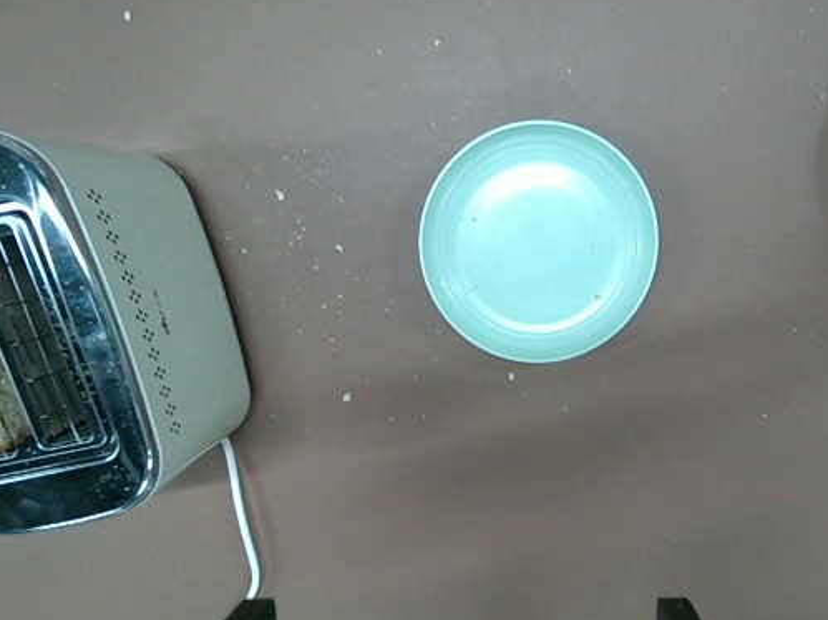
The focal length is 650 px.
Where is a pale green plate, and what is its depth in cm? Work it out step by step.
Location: (540, 241)
Opposite edges: (452, 328), (625, 155)
Apparent size = sqrt((625 - 452)^2 + (328 - 155)^2) = 245 px
Actual size: about 20.1 cm
Distance from the camera = focal length * actual size / apparent size = 650 * 20.1 / 245 = 53.3 cm
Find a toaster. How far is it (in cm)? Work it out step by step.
Location: (166, 294)
Opposite edges: (112, 151), (112, 514)
Apparent size = 514 - 151 = 363 px
Actual size: about 25.2 cm
Distance from the camera = focal length * actual size / apparent size = 650 * 25.2 / 363 = 45.1 cm
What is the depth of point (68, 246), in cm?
37.8
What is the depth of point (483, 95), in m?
0.526
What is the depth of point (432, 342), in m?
0.576
